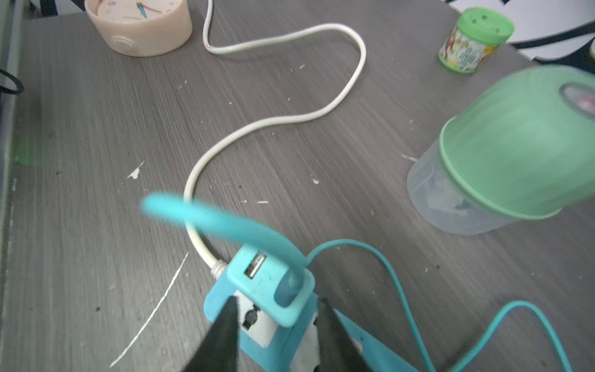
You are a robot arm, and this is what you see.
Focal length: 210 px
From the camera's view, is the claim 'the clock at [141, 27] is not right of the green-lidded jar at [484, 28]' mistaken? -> no
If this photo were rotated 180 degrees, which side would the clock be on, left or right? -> right
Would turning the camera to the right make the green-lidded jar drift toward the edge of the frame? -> no
